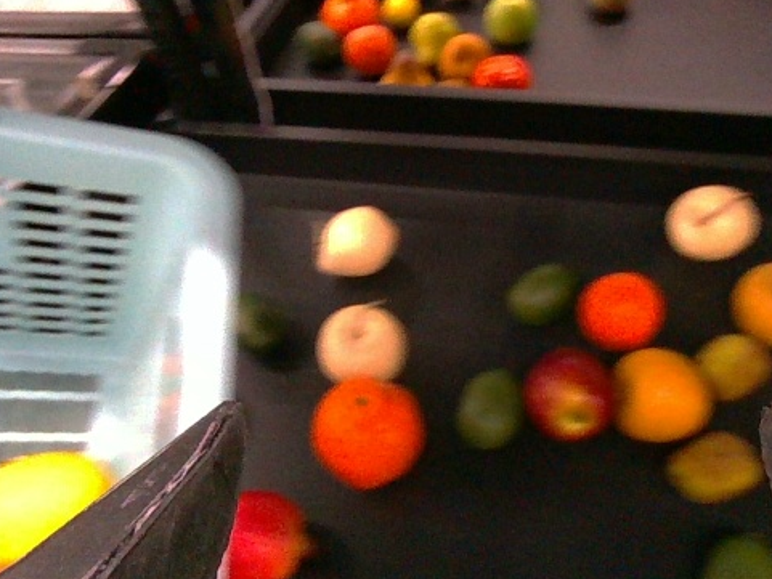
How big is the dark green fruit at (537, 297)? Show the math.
Actual size ~ 8.5 cm
Edges: (512, 315), (575, 273)
Apparent size = sqrt((575 - 512)**2 + (315 - 273)**2) = 76 px
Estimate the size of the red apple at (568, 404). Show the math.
Actual size ~ 8.5 cm
Edges: (568, 348), (568, 440)
Apparent size = 440 - 348 = 92 px
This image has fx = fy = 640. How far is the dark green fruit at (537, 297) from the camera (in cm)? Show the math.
Distance = focal length * actual size / apparent size = 640 * 8.5 / 76 = 71.6 cm
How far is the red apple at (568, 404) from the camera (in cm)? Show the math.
Distance = focal length * actual size / apparent size = 640 * 8.5 / 92 = 59.1 cm
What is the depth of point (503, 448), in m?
0.614
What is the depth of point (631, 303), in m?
0.647
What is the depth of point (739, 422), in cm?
62.9
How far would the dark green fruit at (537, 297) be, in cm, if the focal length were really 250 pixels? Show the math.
Distance = focal length * actual size / apparent size = 250 * 8.5 / 76 = 28.0 cm
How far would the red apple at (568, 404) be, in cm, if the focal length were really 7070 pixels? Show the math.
Distance = focal length * actual size / apparent size = 7070 * 8.5 / 92 = 653.2 cm
